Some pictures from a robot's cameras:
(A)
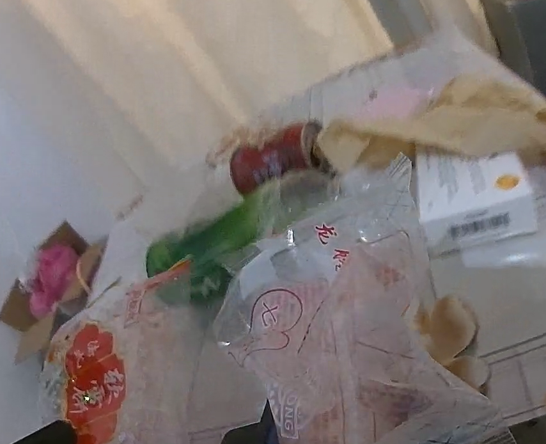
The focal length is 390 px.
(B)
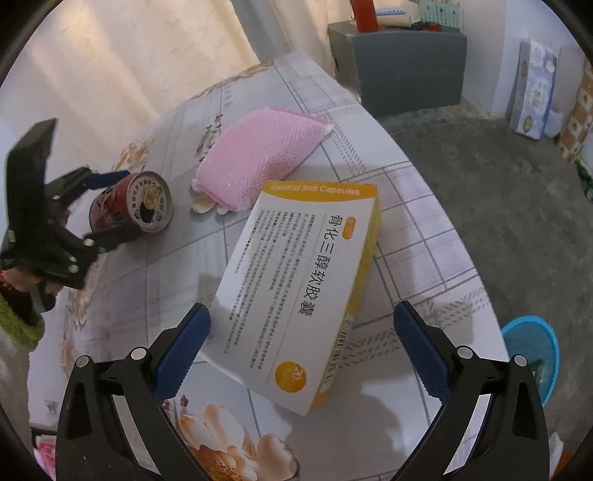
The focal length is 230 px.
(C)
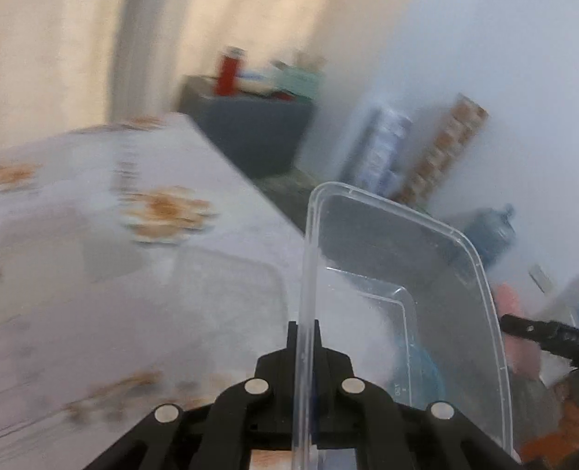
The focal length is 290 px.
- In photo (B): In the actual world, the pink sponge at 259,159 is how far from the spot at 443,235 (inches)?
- 5.3 inches
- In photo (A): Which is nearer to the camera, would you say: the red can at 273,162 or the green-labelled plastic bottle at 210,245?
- the green-labelled plastic bottle
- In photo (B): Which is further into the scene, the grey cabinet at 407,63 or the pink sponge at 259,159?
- the grey cabinet
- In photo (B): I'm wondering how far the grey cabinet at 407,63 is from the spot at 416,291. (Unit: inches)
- 35.9 inches
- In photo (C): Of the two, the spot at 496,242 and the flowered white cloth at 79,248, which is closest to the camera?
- the flowered white cloth at 79,248
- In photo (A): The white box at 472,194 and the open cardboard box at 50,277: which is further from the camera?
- the open cardboard box
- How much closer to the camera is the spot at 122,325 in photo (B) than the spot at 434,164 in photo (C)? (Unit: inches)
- 46.5 inches
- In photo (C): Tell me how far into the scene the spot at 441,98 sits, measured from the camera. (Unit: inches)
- 53.1 inches
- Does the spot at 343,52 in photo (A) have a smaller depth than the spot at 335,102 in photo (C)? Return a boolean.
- true
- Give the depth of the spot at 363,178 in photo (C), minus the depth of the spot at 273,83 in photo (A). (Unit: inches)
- 8.3 inches
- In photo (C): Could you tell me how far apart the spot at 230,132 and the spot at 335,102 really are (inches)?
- 22.1 inches
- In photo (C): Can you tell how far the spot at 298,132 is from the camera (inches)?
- 49.1 inches
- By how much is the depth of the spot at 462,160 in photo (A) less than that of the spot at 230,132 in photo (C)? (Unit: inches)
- 31.2 inches
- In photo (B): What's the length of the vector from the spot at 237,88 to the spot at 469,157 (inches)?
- 32.2 inches
